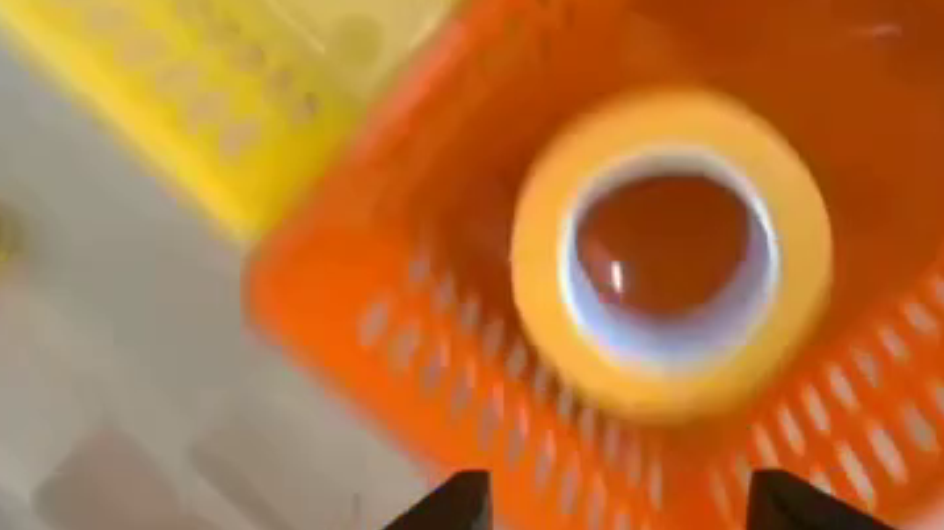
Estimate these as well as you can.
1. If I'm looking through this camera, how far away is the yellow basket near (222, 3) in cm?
17.1 cm.
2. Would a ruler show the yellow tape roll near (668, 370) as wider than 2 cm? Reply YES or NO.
YES.
